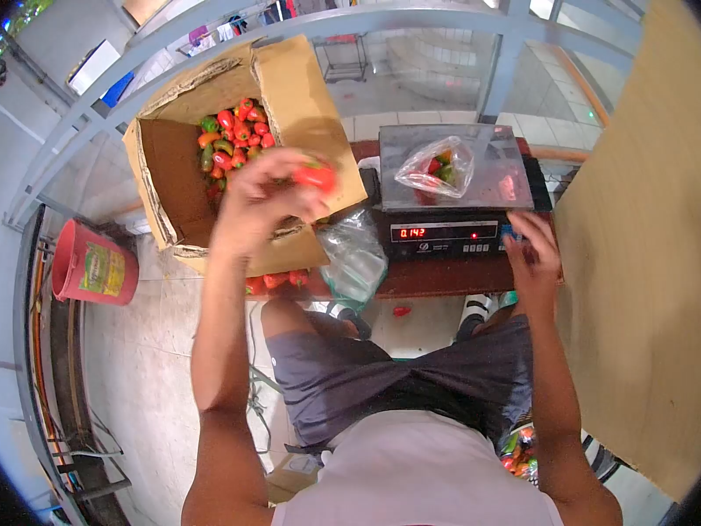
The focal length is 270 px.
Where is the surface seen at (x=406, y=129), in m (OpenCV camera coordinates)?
(0.132, -0.316, 0.573)

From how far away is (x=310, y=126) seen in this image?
1.148 feet

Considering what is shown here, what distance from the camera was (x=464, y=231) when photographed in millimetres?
548

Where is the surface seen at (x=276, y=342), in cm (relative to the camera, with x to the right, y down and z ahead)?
(-15.4, 16.9, 53.6)

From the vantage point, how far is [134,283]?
53.59 inches

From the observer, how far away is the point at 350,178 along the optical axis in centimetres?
39.7

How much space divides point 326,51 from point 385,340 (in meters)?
4.08

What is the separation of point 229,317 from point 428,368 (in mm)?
366

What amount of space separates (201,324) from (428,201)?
47.0 cm

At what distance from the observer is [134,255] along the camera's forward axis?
139.3 cm

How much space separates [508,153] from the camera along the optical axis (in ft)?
1.68

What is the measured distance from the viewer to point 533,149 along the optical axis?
0.98 m

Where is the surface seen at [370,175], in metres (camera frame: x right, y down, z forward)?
(0.051, -0.223, 0.666)

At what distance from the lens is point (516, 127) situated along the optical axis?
1033 mm

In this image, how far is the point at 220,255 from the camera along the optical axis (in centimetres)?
26.1

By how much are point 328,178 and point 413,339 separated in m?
0.85

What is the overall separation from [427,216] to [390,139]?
204 mm
